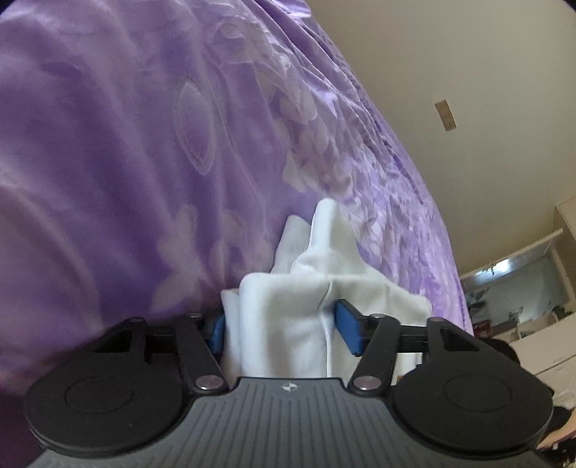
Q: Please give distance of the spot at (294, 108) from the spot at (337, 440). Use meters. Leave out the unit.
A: 0.22
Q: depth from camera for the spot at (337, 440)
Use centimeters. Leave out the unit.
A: 4
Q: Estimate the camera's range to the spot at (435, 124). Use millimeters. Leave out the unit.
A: 1508
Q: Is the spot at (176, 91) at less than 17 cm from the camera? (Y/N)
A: Y.
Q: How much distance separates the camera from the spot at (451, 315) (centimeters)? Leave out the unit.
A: 68
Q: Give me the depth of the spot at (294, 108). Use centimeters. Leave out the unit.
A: 20
